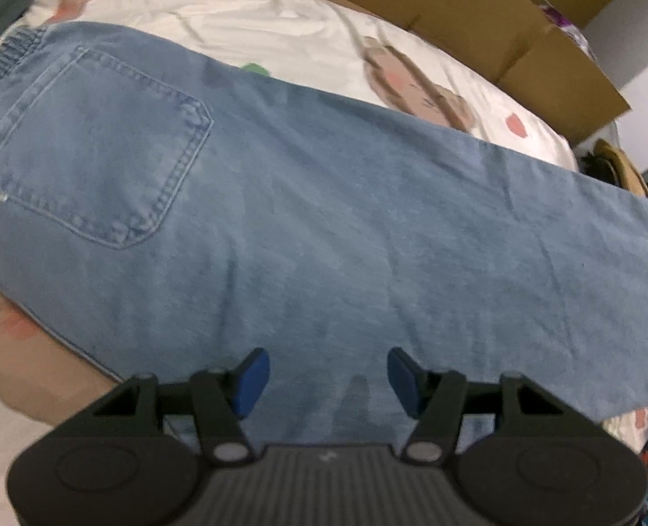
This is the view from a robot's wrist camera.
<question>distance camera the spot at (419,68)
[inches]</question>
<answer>15.2 inches</answer>
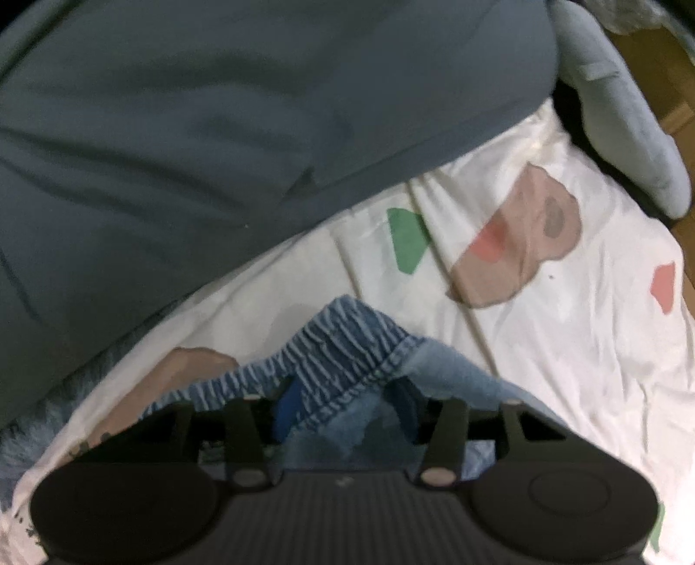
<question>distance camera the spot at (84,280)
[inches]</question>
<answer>4.7 inches</answer>
